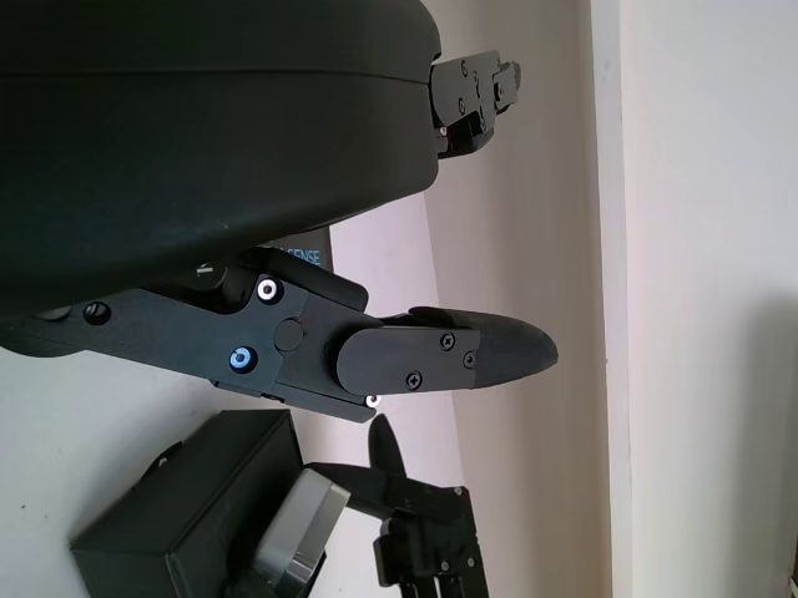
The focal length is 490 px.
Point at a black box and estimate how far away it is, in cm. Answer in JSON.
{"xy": [190, 526], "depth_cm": 14.3}
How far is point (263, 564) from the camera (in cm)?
16.0
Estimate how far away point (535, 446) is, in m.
0.55
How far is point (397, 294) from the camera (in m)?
0.42
